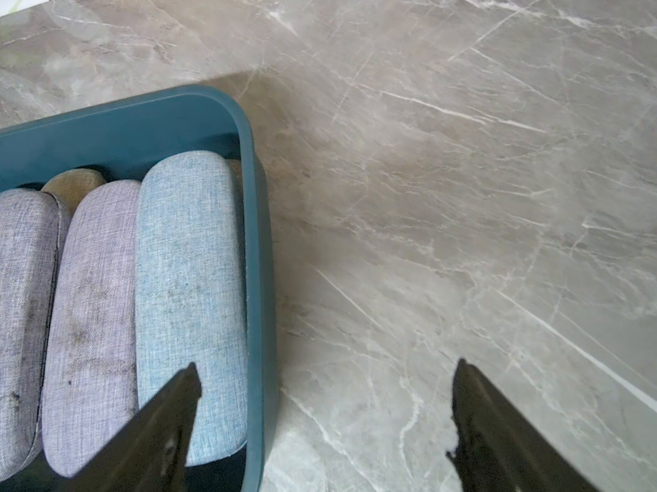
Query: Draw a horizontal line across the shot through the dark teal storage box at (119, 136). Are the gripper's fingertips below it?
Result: Yes
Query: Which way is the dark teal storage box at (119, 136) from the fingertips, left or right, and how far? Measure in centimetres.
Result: Left by 15.5 cm
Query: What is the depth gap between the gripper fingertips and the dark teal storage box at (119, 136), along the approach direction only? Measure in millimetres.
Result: 180 mm
